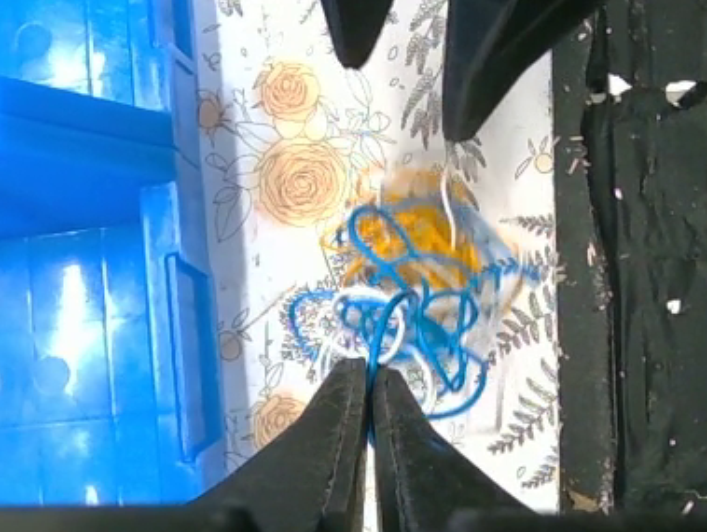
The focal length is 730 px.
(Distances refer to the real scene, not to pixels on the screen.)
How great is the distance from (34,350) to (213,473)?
0.364 feet

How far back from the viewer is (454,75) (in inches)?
7.96

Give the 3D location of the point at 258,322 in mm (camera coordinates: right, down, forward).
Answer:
(-41, 24, 315)

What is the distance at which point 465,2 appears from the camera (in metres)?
0.174

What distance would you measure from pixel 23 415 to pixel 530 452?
0.716 feet

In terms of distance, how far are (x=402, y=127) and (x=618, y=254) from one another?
0.107m

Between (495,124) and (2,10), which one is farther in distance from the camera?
(2,10)

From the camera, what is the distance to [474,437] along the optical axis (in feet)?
0.979

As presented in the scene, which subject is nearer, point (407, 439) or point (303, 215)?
point (407, 439)

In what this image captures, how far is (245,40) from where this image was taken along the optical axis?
0.332m

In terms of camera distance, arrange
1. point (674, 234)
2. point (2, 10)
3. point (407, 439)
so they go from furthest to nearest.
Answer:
point (2, 10), point (674, 234), point (407, 439)

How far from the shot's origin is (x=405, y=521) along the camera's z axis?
7.1cm

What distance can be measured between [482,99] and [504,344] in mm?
122

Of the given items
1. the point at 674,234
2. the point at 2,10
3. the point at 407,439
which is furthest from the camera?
the point at 2,10

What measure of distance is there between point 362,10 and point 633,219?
15.1 cm

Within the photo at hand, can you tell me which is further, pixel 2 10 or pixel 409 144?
pixel 2 10

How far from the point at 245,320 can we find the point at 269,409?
0.130 ft

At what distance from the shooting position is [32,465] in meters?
0.316

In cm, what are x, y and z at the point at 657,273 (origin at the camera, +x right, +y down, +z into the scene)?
(12.8, 0.3, 30.3)

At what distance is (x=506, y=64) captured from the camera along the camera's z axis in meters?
0.208

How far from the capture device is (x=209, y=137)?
32.8 cm

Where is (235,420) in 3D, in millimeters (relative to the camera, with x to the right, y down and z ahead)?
(-50, 66, 311)

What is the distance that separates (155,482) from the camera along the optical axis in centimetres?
30.8
